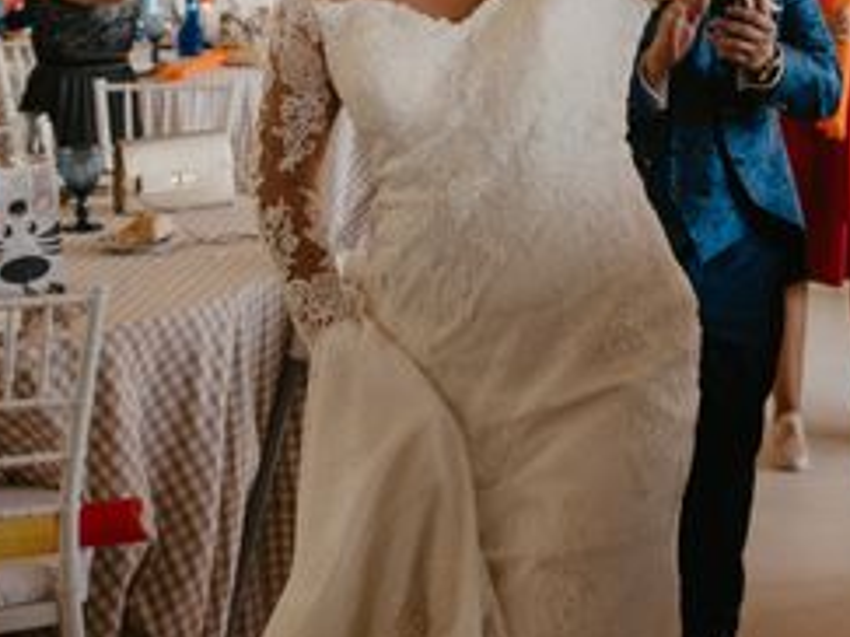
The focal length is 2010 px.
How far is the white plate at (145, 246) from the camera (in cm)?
366.4
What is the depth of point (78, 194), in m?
3.842
